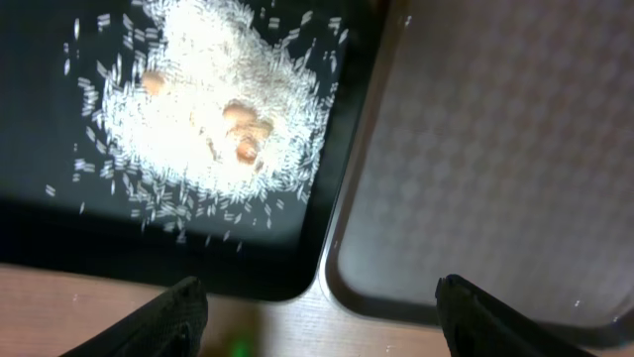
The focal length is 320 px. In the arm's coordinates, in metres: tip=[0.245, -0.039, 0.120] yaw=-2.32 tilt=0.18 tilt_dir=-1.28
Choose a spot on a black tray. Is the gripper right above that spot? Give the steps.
Black tray: pixel (95, 244)
Spot straight below the gripper: (300, 173)
Error right in the picture ≈ -0.135 m
Error up in the picture ≈ -0.044 m
Picture right, in the arm's axes = (cos(yaw), sin(yaw)) = (cos(-2.32), sin(-2.32)) = (-0.681, -0.732)
Picture up, in the arm's axes = (-sin(yaw), cos(yaw)) = (0.732, -0.681)
Move = error right * picture right + error up * picture up = -0.135 * (-0.681, -0.732) + (-0.044) * (0.732, -0.681) = (0.060, 0.129) m
Target = tip + move = (0.245, -0.039) + (0.060, 0.129) = (0.305, 0.090) m
Distance to move = sqrt(0.060^2 + 0.129^2) = 0.142 m
Lined up (within 0.02 m)? 0.142 >= 0.02, so no
